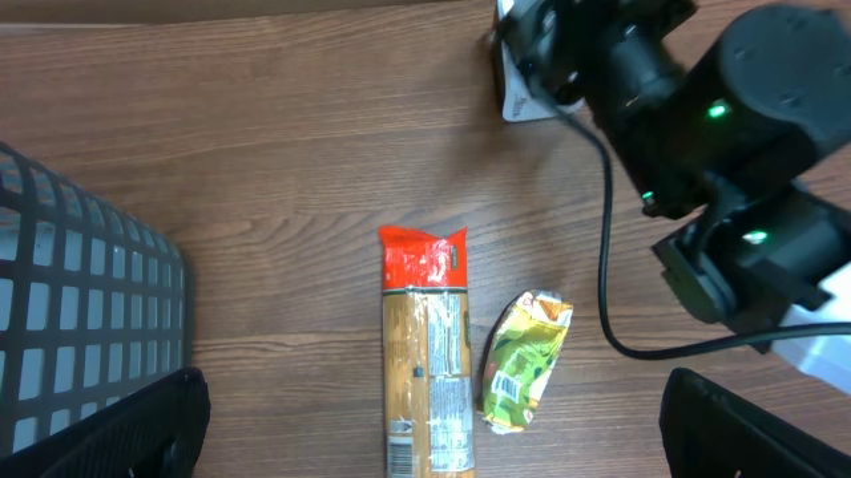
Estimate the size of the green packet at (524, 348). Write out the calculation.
True size ≈ 13.6 cm
Edges: (493, 430), (546, 291)
Size in pixels = √((546 - 493)² + (430 - 291)²) = 149 px
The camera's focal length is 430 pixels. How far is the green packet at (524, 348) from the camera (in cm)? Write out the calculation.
Depth = focal length × true size / size in pixels = 430 × 13.6 / 149 = 39.2 cm
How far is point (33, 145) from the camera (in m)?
0.49
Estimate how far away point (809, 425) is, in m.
0.42
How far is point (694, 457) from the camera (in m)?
0.08
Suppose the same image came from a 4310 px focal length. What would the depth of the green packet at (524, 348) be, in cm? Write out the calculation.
Depth = focal length × true size / size in pixels = 4310 × 13.6 / 149 = 393.4 cm
